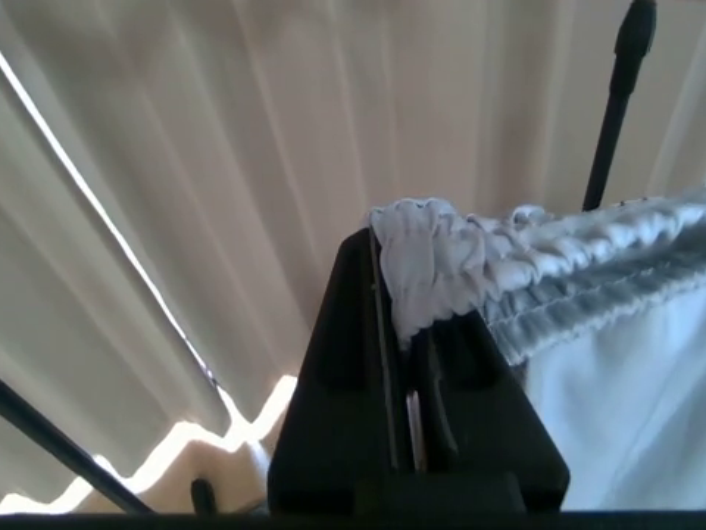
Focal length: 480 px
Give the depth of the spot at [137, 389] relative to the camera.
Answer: 83 centimeters
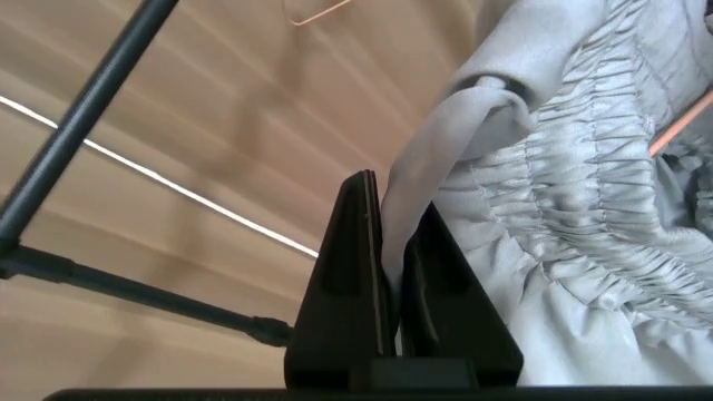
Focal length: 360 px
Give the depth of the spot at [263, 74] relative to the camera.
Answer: 60 centimeters
